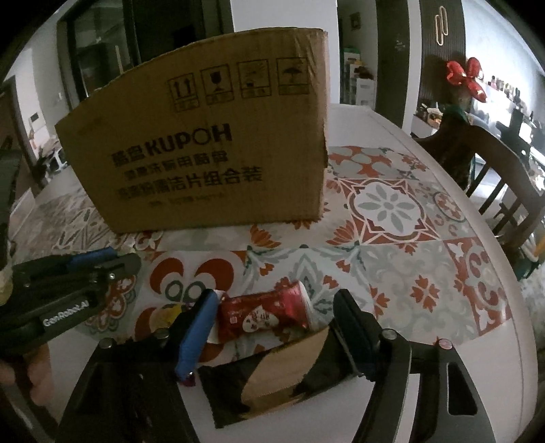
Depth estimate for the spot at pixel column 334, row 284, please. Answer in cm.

Depth: 14.0 centimeters.

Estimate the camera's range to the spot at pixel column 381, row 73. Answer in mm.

Its depth is about 2093 millimeters.

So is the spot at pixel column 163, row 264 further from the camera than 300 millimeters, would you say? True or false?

false

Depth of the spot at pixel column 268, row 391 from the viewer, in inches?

Depth: 3.4 inches.

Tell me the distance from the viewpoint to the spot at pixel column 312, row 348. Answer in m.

Maybe 0.102 meters.

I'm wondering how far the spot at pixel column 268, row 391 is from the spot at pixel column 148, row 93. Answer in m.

The distance is about 0.184 meters.

